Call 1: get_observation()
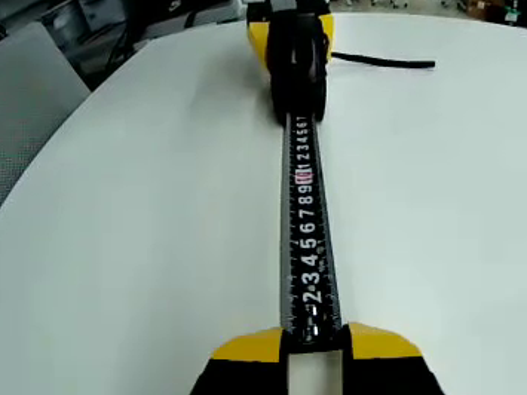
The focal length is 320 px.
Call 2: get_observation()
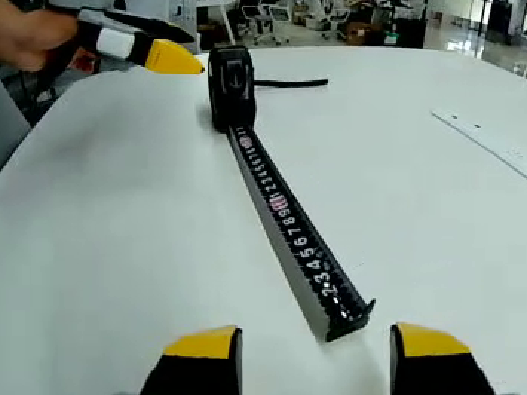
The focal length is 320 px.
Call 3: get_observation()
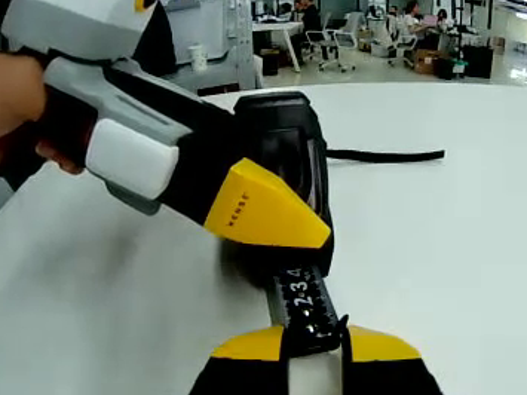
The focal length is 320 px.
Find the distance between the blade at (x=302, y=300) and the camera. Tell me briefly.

Approximately 13.3cm.

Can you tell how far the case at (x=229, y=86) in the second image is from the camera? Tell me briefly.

It's about 30.1cm away.

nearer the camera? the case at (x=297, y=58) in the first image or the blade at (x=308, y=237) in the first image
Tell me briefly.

The blade is in front.

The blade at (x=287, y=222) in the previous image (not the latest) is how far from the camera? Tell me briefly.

About 20.2cm from the camera.

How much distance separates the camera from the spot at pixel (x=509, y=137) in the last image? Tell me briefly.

The depth is 28.6cm.

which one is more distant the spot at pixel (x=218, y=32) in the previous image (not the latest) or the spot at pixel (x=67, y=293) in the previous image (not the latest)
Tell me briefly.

Farther: the spot at pixel (x=218, y=32) in the previous image (not the latest)

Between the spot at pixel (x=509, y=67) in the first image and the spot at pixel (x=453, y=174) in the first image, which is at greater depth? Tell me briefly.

The farther one is the spot at pixel (x=509, y=67) in the first image.

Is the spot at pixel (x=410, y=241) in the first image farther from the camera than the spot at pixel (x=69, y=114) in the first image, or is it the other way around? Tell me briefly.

I'd go with the spot at pixel (x=69, y=114) in the first image.

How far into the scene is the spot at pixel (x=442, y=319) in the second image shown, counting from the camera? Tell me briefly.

14.6cm or so.

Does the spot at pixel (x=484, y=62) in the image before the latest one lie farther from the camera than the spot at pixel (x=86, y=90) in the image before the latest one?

yes

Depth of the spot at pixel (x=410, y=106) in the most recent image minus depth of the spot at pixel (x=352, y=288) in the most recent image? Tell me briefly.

23.8cm, approximately.

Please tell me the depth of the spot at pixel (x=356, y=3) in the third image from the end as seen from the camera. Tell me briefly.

Roughly 364.9cm from the viewpoint.

